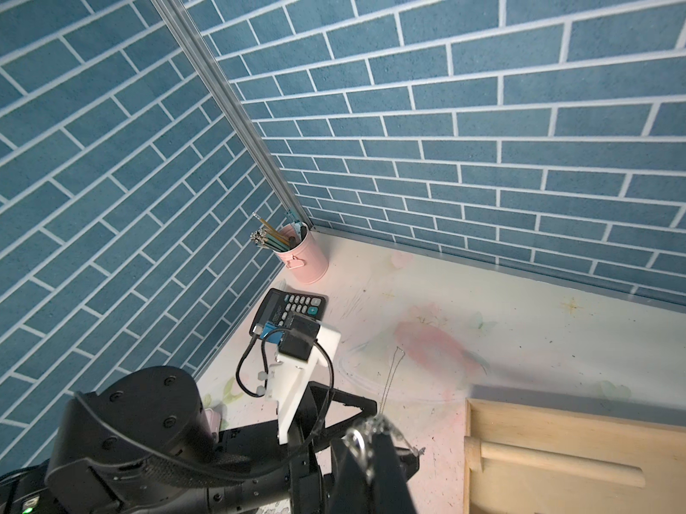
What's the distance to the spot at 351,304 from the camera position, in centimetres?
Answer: 64.9
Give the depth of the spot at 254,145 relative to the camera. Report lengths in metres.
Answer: 0.720
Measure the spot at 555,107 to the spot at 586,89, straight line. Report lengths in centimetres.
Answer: 3.3
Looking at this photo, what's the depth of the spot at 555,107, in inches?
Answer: 13.4
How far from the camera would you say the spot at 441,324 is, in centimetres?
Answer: 53.9
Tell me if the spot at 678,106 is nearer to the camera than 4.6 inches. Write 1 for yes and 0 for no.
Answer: 0
